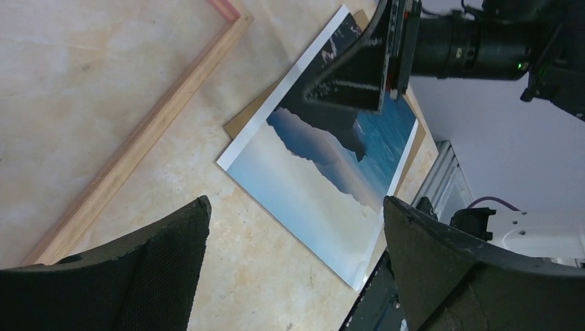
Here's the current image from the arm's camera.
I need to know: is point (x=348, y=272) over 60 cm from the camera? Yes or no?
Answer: No.
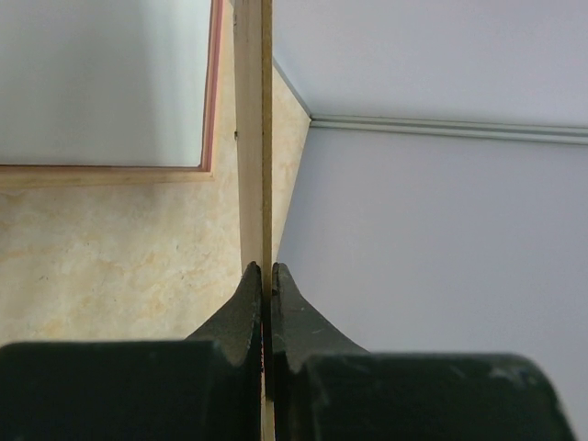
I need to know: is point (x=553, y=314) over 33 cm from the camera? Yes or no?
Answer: Yes.
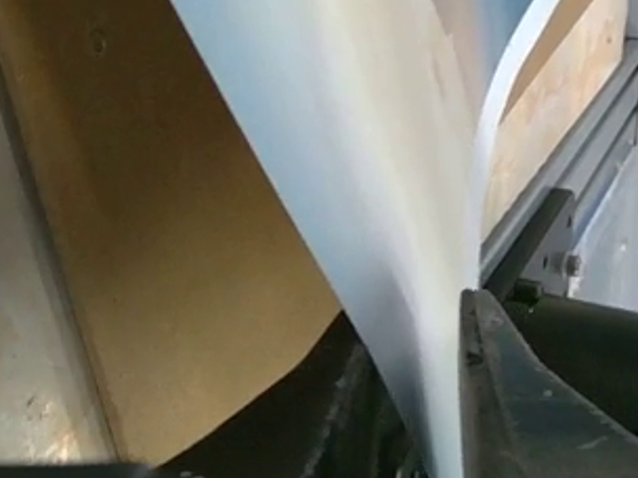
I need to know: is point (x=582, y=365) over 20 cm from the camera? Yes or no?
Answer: Yes.
